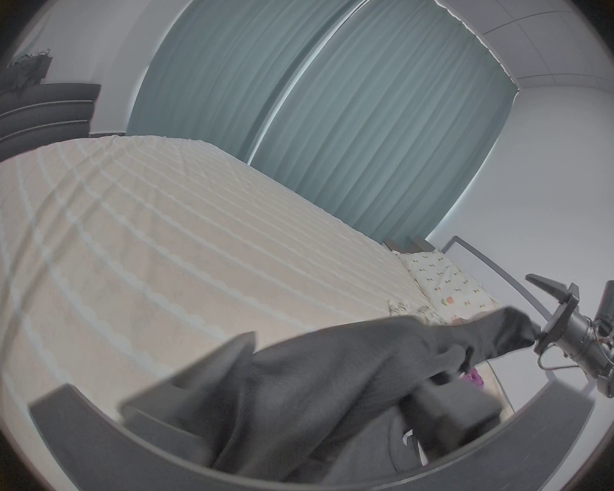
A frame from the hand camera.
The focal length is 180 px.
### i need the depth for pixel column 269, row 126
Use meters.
The camera is 1.226 m from pixel column 269, row 126.

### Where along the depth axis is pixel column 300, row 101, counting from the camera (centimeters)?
That's 112.9 cm.

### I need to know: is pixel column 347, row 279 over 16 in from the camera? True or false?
true

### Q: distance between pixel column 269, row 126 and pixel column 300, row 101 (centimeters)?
That's roughly 31.7 cm.

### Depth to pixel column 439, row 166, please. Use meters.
The depth is 1.265 m.

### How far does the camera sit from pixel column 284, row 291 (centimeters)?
I'd estimate 34.6 cm.

